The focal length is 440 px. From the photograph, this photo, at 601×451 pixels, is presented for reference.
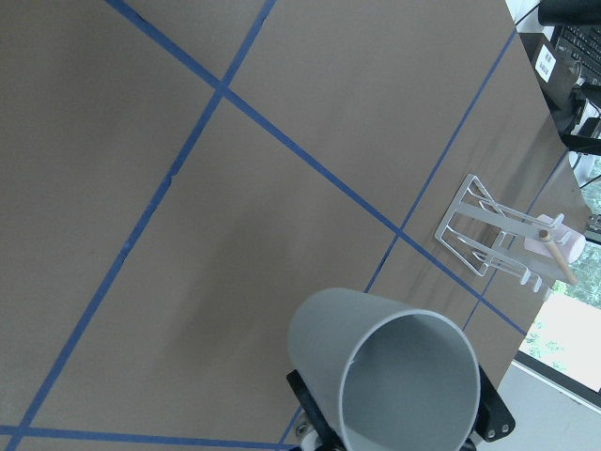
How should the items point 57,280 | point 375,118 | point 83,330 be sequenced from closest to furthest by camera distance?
1. point 57,280
2. point 83,330
3. point 375,118

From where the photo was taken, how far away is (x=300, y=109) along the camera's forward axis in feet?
1.69

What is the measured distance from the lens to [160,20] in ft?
1.28

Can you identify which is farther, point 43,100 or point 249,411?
point 249,411

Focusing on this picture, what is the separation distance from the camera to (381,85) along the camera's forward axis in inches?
22.96

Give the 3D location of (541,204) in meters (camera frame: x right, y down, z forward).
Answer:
(0.568, -0.056, 1.031)

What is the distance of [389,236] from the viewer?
703mm

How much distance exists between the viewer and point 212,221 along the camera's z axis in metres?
0.49

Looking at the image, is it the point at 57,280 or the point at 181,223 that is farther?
the point at 181,223

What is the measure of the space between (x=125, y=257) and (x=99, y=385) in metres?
0.15

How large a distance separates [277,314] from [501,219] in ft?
1.31

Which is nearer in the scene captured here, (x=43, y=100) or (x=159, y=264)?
(x=43, y=100)

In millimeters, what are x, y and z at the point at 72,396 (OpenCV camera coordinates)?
(-237, 176, 453)

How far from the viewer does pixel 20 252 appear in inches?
14.93

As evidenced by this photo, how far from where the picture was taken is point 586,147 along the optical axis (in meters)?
1.10

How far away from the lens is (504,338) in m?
1.17

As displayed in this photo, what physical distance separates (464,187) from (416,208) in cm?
12.8

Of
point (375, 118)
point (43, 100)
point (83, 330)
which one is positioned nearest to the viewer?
point (43, 100)

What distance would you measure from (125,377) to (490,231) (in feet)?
2.46

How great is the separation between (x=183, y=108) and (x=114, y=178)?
95 mm

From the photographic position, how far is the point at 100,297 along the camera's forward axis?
437 mm

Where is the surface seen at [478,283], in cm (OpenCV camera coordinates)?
(39.0, 12.1, 96.0)

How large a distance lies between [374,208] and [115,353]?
398mm
